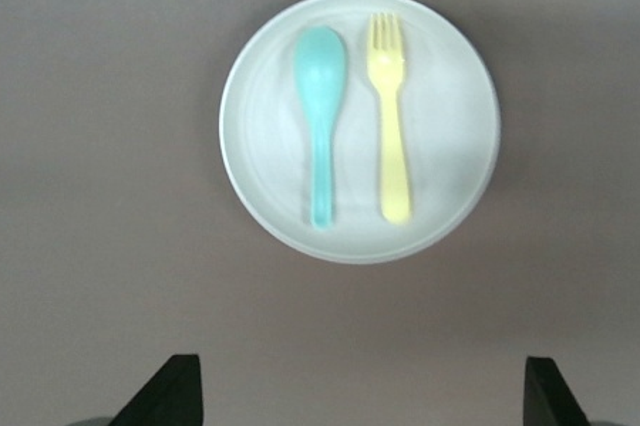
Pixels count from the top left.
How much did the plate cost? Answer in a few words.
Can't tell from the photo.
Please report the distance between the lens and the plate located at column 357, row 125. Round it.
Roughly 40 cm.
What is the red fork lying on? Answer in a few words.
The fork is yellow; it's on a plate.
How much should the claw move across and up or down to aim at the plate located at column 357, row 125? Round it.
2 cm left and 8 cm up.
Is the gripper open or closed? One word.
Open
